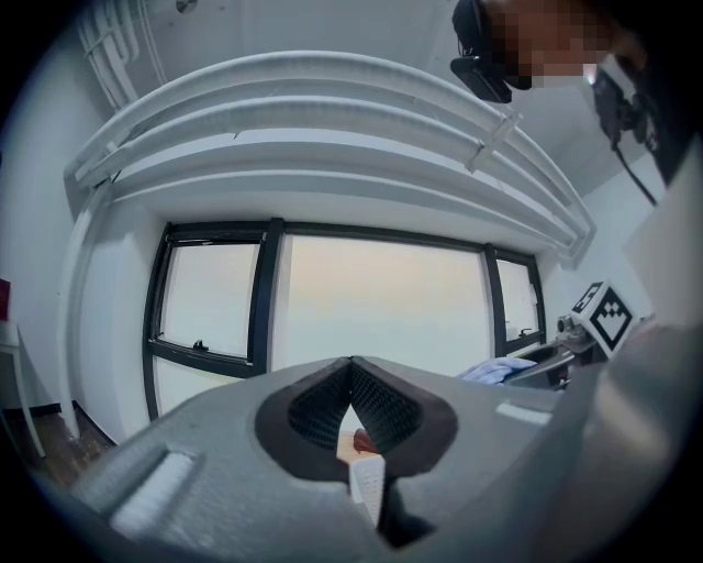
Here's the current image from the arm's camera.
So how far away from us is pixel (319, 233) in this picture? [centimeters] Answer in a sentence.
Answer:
It's 102.4 centimeters away.
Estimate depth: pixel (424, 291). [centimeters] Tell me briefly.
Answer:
Roughly 105.7 centimeters.
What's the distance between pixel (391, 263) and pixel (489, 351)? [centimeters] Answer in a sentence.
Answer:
It's about 107.0 centimeters.
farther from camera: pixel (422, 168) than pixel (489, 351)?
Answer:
nope
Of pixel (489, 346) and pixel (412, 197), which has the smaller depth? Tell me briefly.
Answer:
Looks like pixel (412, 197).
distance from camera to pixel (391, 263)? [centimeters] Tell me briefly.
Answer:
About 107.3 centimeters from the camera.
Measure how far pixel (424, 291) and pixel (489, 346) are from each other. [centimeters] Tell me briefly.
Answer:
roughly 75.3 centimeters
